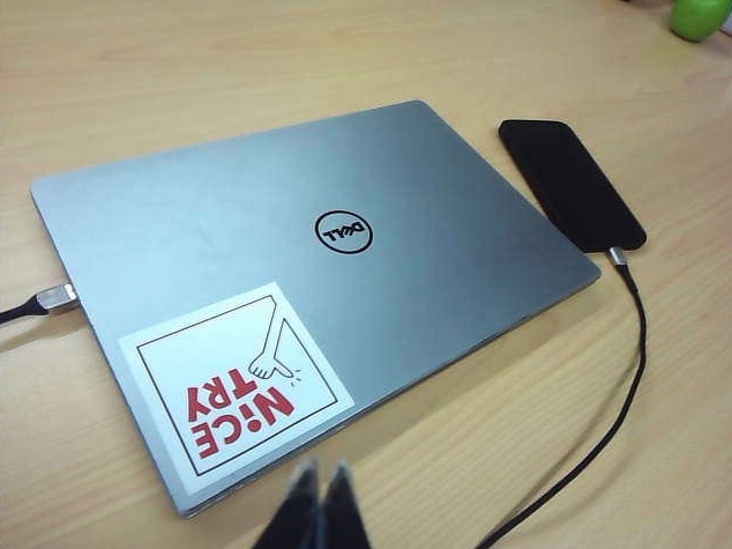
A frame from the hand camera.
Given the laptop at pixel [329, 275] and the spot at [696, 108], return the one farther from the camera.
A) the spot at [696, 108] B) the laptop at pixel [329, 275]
A
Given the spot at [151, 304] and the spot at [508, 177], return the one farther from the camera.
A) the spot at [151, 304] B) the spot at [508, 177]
B
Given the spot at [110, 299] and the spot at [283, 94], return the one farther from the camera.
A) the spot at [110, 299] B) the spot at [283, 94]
B
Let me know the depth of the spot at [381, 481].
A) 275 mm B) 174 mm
A
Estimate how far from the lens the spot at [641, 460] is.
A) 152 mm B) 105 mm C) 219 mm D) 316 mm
D
